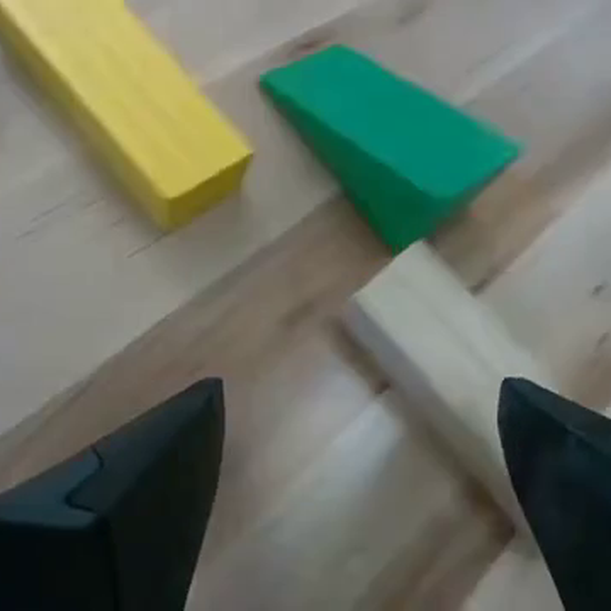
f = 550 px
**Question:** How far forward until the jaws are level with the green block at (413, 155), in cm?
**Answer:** 3.4

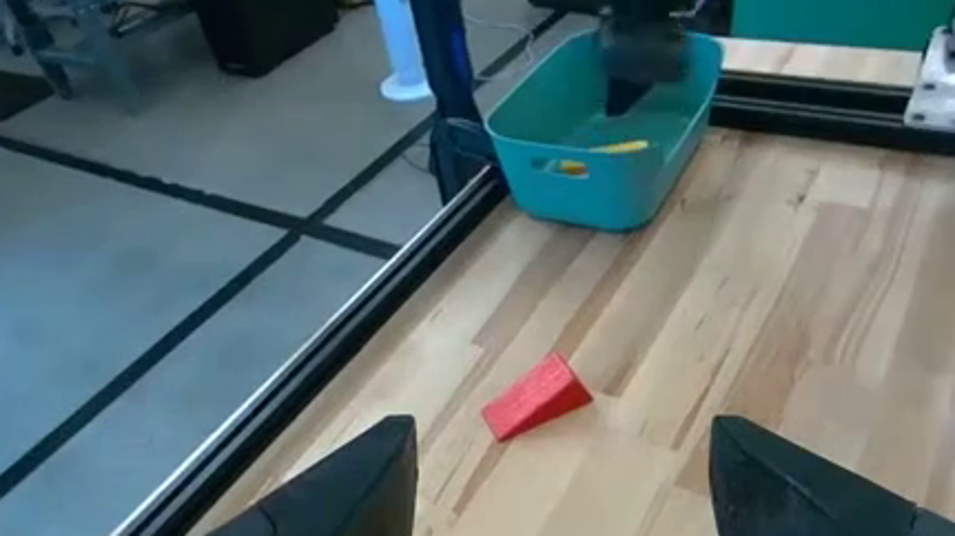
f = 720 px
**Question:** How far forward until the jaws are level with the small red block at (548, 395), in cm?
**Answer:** 29.2

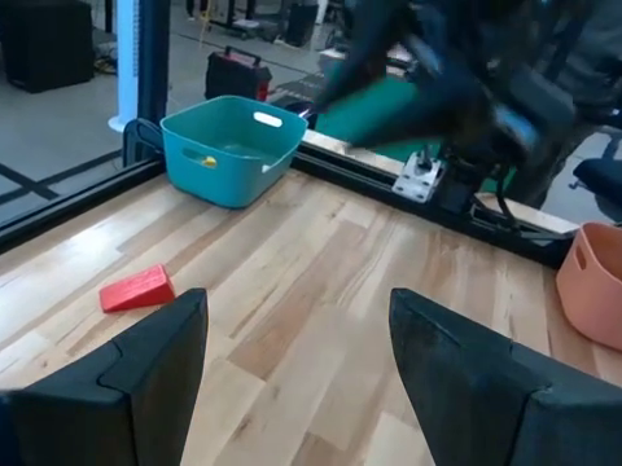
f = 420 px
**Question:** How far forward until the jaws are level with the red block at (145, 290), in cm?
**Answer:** 23.3

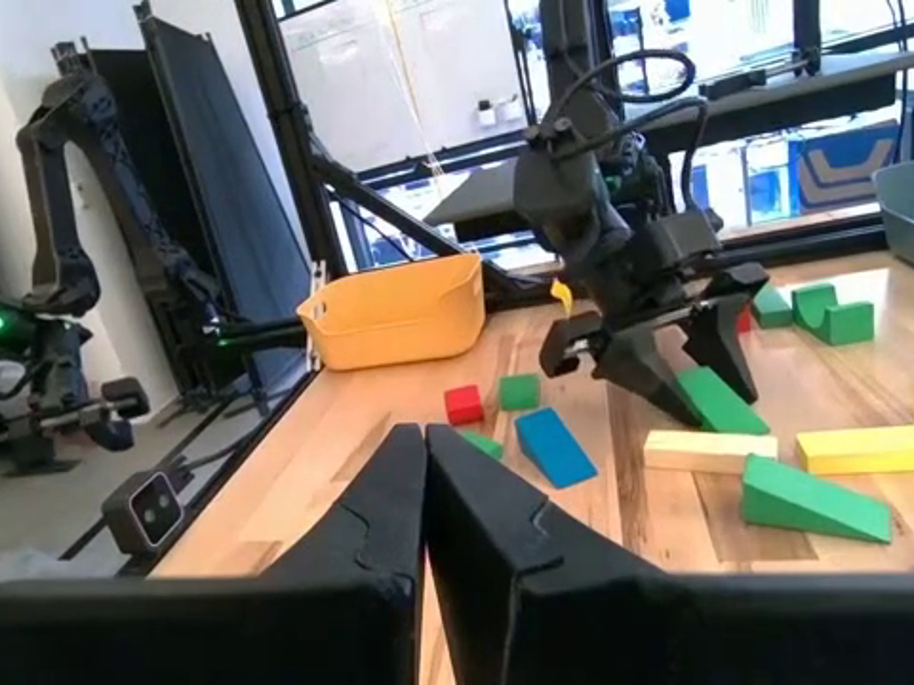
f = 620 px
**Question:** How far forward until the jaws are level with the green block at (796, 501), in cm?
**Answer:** 17.0

